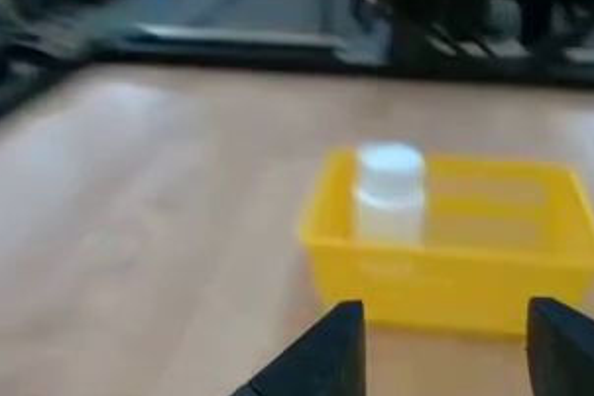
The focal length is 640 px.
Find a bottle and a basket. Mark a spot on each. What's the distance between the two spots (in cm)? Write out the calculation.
Bottle: pixel (388, 190), depth ≈ 34.0 cm
Basket: pixel (488, 270), depth ≈ 31.0 cm
Difference in the image plane ≈ 6.3 cm
Depth difference = 34.0 − 31.0 = 3.0 cm
Distance = √(difference in the image plane² + depth difference²) = √(6.3² + 3.0²) = 7.0 cm
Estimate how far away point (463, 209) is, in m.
0.397
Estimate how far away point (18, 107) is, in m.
0.599
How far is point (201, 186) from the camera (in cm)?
48.0
